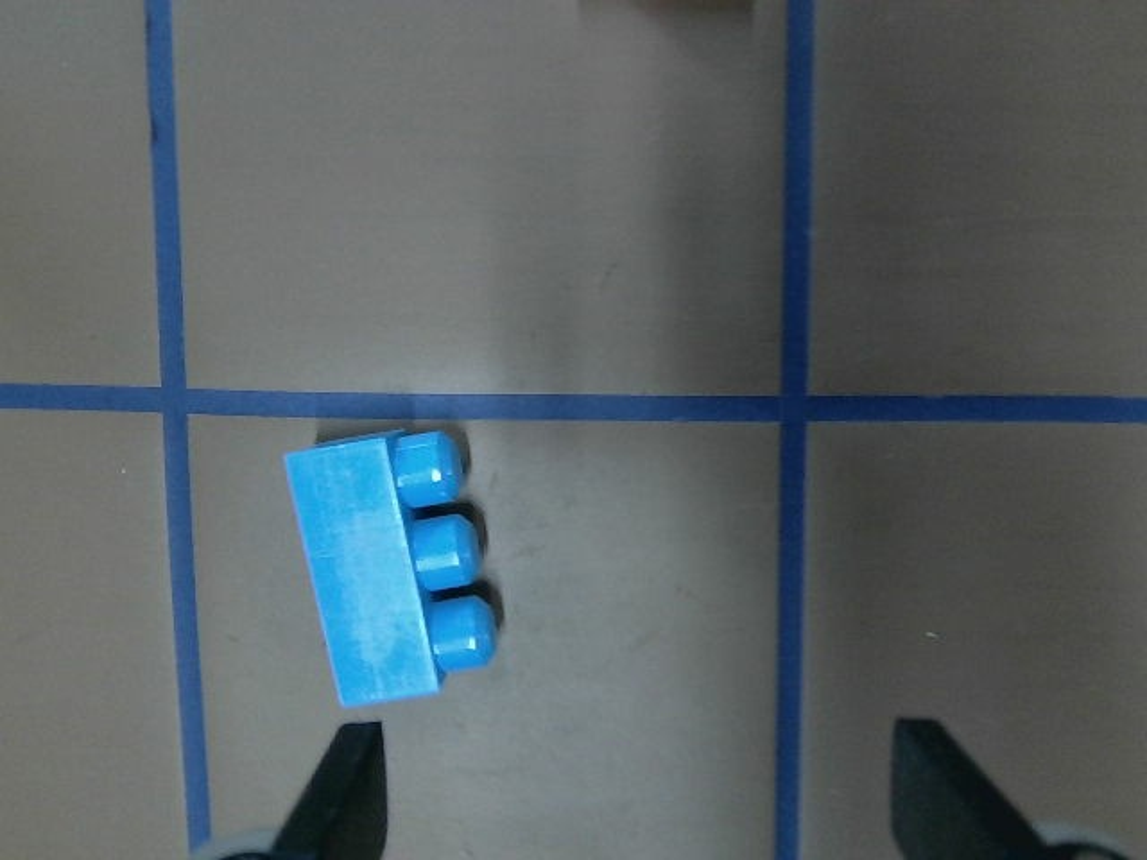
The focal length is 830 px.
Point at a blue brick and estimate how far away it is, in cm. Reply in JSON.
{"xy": [368, 576], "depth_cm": 29.3}
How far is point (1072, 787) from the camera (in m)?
0.33
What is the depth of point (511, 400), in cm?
31.9
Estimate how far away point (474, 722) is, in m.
0.33
